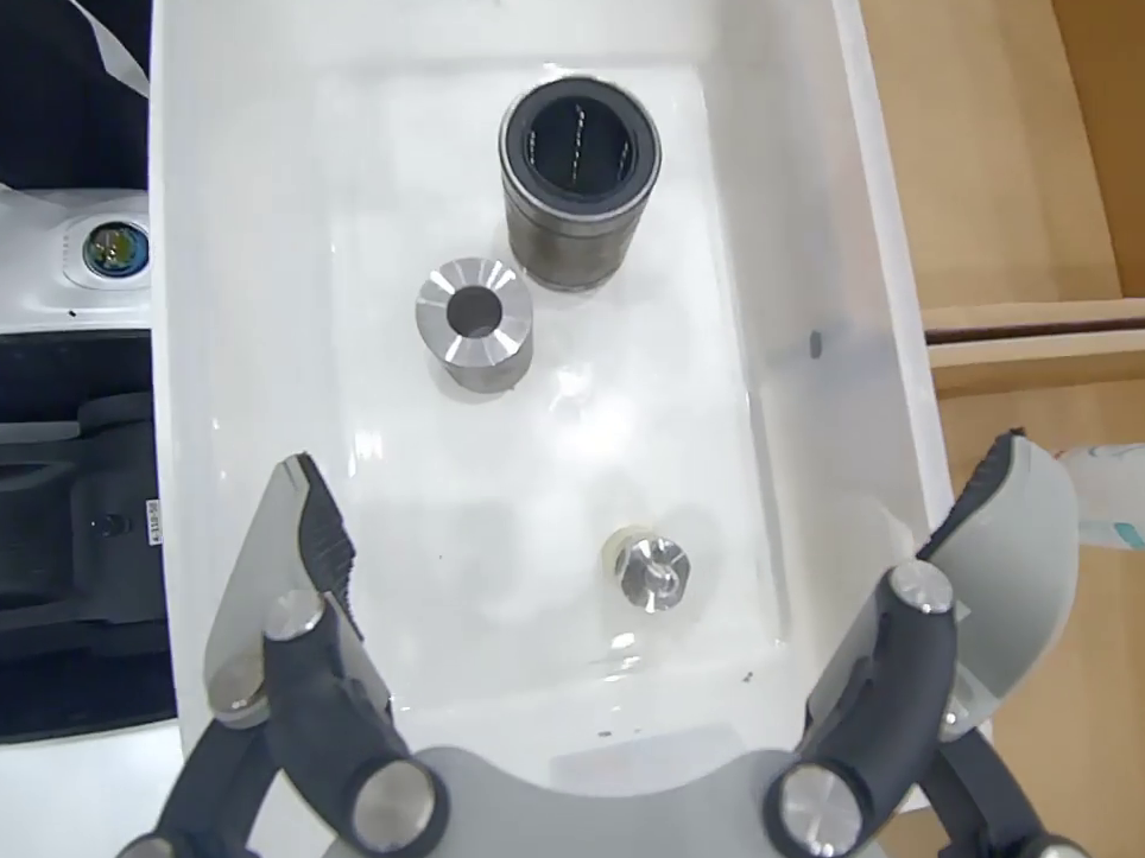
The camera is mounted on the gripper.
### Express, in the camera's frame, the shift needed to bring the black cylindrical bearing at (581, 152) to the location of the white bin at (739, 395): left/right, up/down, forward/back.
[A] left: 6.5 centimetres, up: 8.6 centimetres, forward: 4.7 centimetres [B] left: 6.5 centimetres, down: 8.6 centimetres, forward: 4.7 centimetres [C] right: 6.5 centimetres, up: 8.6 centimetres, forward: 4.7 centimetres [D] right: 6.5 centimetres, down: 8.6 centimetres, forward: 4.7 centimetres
[D] right: 6.5 centimetres, down: 8.6 centimetres, forward: 4.7 centimetres

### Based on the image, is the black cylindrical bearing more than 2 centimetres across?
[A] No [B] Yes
[B] Yes

